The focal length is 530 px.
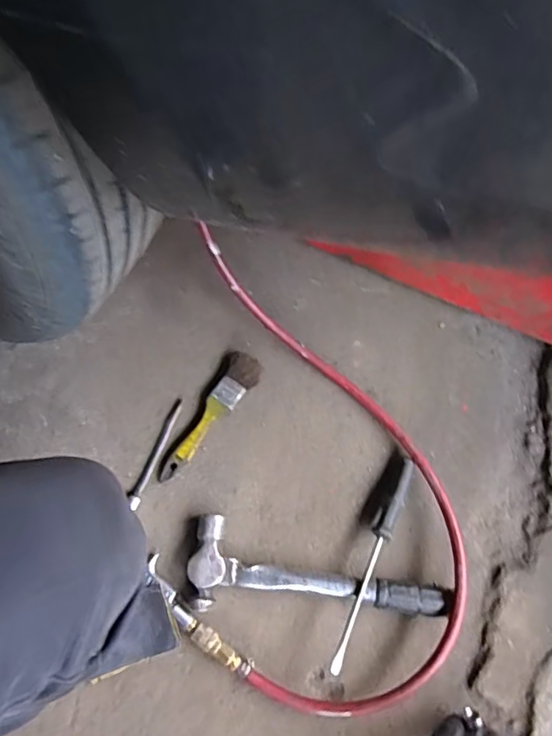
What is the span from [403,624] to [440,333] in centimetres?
35.9

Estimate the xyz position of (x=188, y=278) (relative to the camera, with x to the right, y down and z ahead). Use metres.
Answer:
(-0.120, -0.123, 0.723)

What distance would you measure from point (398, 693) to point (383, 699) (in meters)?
0.02

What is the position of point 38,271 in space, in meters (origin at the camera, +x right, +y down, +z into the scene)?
(-0.173, -0.070, 0.386)

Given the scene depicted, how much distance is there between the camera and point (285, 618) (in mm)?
588

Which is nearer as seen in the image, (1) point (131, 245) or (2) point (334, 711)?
(1) point (131, 245)

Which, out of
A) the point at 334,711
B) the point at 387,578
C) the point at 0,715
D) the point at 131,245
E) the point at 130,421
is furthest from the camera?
the point at 130,421

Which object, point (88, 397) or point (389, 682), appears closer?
point (389, 682)

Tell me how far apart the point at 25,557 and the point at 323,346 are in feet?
1.52

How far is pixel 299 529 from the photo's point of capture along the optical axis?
620 mm

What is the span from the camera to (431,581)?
596 mm

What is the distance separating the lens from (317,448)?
25.65 inches

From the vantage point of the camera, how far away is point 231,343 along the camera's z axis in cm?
69.7

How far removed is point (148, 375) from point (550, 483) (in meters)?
0.51

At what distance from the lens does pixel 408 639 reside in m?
0.58

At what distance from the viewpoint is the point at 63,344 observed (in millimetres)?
692

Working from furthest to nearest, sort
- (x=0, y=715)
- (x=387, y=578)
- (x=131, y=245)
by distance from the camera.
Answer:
(x=387, y=578), (x=131, y=245), (x=0, y=715)

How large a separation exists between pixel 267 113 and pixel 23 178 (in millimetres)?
284

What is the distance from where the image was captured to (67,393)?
2.213ft

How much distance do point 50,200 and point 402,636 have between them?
0.55 meters

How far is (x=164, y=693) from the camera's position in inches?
21.96

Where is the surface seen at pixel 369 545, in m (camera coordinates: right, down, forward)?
(0.108, 0.205, 0.610)

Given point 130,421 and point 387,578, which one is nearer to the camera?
point 387,578
